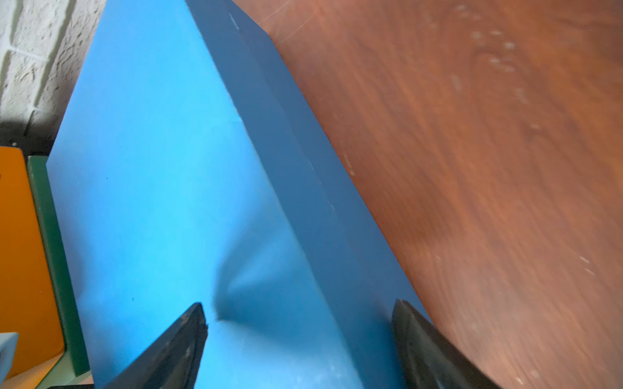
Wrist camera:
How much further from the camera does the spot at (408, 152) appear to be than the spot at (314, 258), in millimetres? about 83 mm
